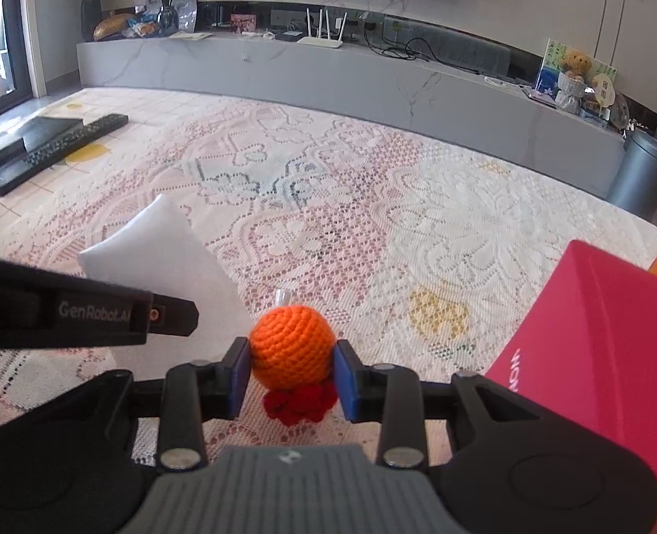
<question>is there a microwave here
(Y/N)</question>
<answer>N.</answer>
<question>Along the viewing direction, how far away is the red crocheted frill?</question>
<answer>136 millimetres.</answer>
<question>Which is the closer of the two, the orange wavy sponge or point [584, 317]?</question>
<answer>There isn't an orange wavy sponge in this view.</answer>
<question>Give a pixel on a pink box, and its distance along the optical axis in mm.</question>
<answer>[614, 352], 94 millimetres</answer>
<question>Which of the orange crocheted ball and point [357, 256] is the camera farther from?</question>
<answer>Point [357, 256].</answer>
